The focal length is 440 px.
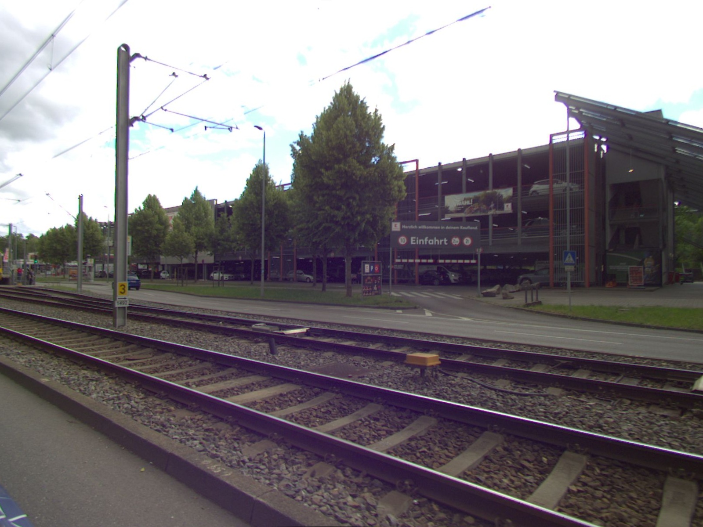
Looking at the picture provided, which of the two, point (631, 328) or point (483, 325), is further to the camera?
point (631, 328)

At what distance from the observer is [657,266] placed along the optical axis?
35.7 metres

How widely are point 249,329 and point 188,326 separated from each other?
1.62m

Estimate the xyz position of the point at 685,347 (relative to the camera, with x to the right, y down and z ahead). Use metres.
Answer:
(7.12, 1.74, 9.78)

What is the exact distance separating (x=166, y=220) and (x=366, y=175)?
41.1 m

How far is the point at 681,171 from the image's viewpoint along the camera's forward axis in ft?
124

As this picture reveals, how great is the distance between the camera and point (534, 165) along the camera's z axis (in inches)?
1570

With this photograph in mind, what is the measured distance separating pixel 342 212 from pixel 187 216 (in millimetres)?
30209

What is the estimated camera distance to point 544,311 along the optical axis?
770 inches

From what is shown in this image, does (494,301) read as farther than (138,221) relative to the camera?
No

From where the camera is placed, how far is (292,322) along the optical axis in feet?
41.6

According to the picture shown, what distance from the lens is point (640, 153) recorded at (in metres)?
36.5

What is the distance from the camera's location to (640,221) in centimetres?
3666

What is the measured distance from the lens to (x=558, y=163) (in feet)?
130

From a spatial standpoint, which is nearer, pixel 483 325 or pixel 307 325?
pixel 307 325

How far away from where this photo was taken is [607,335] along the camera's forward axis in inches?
477

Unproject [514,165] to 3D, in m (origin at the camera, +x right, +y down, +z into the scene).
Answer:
(14.38, -8.41, 39.56)

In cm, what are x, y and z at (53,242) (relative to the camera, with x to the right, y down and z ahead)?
(-5323, -365, 7567)

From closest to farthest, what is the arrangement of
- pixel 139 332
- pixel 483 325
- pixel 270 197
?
pixel 139 332 → pixel 483 325 → pixel 270 197

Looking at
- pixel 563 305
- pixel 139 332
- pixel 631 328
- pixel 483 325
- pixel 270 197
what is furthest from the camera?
pixel 270 197

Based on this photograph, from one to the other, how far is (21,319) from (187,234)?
32.9 m

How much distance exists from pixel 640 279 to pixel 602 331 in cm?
2163

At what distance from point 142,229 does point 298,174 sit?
124ft
